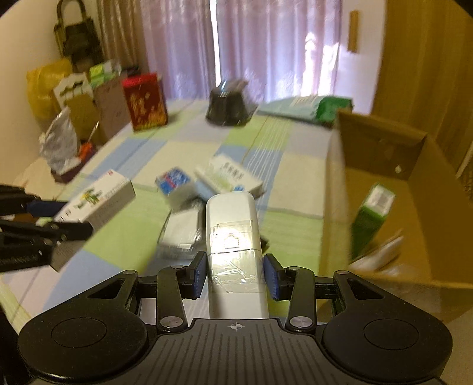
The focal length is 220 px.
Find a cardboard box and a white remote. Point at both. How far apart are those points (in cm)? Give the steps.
Cardboard box: at (384, 165), depth ≈ 38.5 cm
White remote: at (232, 233), depth ≈ 14.1 cm
Difference across the image ≈ 33.1 cm
Depth difference = 38.5 − 14.1 = 24.4 cm
Total distance = √(difference across the image² + depth difference²) = √(33.1² + 24.4²) = 41.1 cm
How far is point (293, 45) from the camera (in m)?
1.107
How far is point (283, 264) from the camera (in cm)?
29.0
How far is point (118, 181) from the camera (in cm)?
20.9
